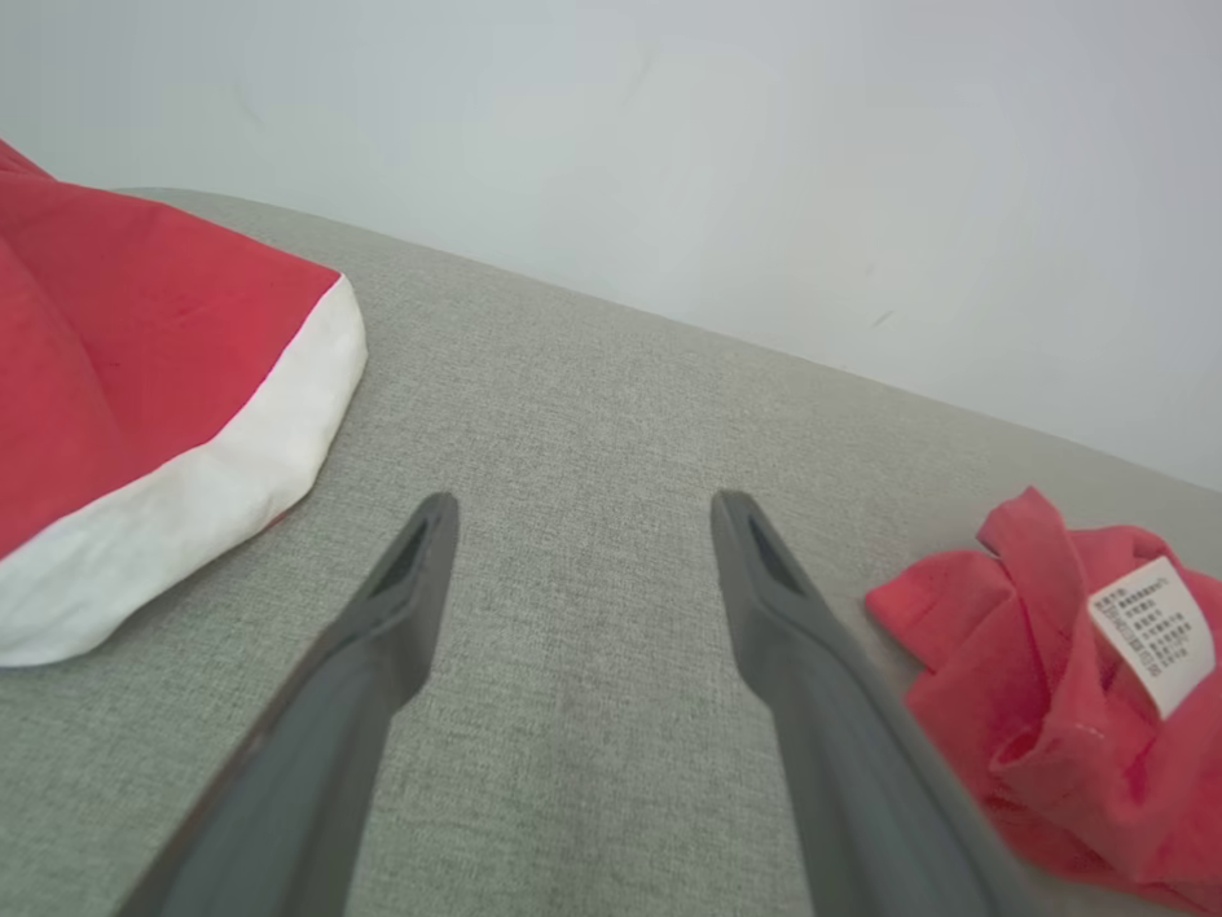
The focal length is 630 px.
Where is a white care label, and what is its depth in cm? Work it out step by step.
Pixel: (1148, 617)
Edges: (1122, 578), (1197, 682)
Span in the image = sqrt((1197 - 1122)^2 + (682 - 578)^2) = 128 px
True span: about 3.2 cm
Distance from the camera = focal length * true span / span in the image = 630 * 3.2 / 128 = 15.8 cm
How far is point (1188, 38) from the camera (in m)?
0.438
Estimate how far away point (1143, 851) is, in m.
0.139
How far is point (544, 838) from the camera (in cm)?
15.2
